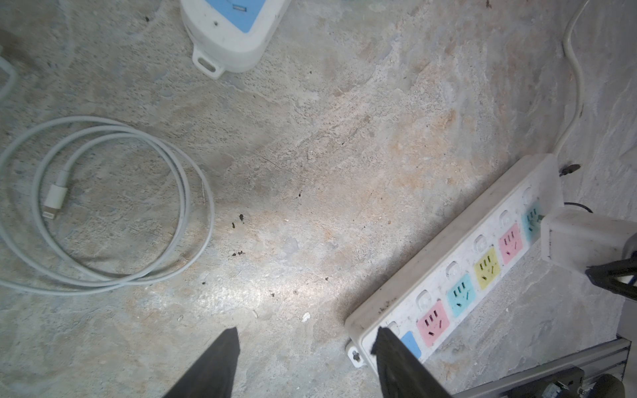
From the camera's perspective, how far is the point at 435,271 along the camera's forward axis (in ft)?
0.693

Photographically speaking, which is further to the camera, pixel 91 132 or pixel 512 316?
pixel 512 316

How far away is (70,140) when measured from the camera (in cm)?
12.8

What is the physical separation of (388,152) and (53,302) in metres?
0.264

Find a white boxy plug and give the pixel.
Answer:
(582, 241)

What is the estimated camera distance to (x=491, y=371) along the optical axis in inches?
12.21

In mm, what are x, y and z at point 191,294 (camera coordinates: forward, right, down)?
(165, -87, 60)

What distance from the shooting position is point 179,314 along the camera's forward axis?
164 millimetres

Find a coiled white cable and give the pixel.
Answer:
(103, 206)

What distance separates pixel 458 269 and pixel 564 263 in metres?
0.134

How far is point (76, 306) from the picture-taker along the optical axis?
142 mm

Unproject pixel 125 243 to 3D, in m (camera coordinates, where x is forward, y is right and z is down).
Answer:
(0.147, -0.121, 0.021)

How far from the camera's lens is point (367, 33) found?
0.614 ft

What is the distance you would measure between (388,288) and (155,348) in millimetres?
197

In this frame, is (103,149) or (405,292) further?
(405,292)

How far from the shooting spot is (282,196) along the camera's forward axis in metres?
0.179

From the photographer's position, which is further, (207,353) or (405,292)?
(405,292)

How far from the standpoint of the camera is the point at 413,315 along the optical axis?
0.682 ft

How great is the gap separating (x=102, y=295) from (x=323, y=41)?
0.761 feet
